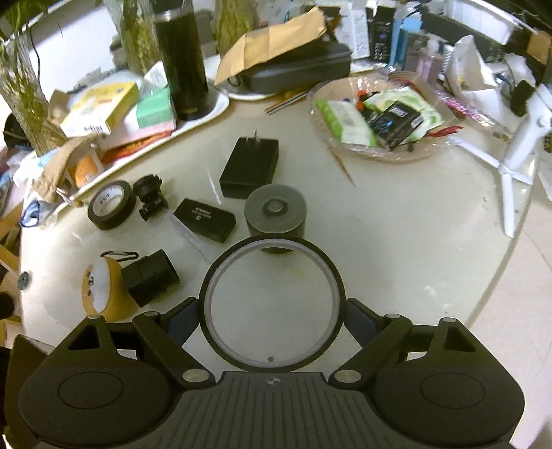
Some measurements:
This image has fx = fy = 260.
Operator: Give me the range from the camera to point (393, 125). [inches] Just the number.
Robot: 11.8
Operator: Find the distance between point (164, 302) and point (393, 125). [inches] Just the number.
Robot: 13.9
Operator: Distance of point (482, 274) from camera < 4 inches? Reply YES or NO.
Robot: NO.
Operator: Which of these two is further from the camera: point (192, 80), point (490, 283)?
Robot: point (192, 80)
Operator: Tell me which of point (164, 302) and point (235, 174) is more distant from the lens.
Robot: point (235, 174)
